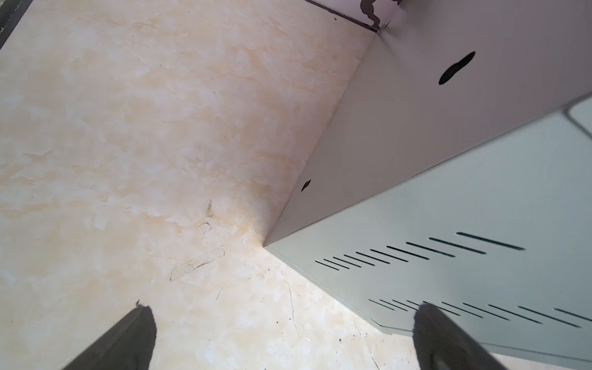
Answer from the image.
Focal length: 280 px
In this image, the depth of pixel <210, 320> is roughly 32.5 cm.
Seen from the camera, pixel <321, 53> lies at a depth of 53.4 cm.
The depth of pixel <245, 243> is 36.8 cm.
